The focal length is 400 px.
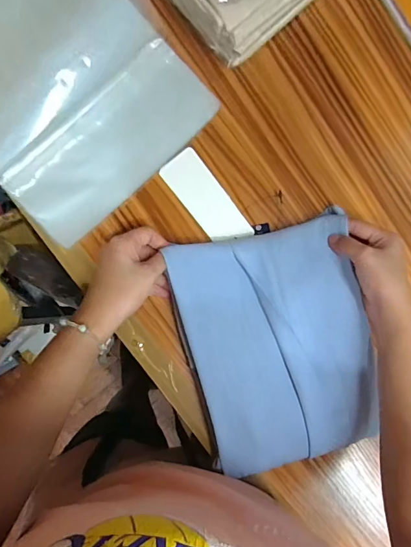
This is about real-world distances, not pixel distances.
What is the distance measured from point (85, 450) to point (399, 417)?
1.285ft

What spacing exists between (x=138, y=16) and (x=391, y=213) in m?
0.351

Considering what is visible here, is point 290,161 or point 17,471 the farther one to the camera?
point 290,161

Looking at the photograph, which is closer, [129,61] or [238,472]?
[238,472]

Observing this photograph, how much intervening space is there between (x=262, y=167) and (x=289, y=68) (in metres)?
0.116

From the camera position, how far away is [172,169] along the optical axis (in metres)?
0.477

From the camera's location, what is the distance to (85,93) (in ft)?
1.578

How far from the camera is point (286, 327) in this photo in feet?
1.424

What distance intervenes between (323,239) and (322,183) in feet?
0.247

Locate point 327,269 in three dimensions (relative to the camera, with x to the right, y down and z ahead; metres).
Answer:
(0.135, -0.002, 0.443)

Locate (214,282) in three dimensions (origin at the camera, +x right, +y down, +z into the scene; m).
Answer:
(0.012, 0.012, 0.436)

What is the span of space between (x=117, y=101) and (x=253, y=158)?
0.160 m

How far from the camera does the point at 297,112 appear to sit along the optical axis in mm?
492

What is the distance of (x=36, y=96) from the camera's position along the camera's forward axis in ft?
1.531

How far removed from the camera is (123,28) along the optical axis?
480 millimetres

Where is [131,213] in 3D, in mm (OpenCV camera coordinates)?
(-80, -61, 471)

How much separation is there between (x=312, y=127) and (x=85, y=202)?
0.272 m

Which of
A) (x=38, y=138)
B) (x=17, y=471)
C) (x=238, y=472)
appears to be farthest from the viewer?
(x=38, y=138)

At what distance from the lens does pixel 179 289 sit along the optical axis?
0.427m

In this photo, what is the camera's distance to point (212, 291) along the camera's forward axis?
0.433 meters

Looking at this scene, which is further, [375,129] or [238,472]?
[375,129]

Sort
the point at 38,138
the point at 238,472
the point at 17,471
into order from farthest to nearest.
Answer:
the point at 38,138 > the point at 238,472 > the point at 17,471

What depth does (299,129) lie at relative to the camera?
19.30 inches
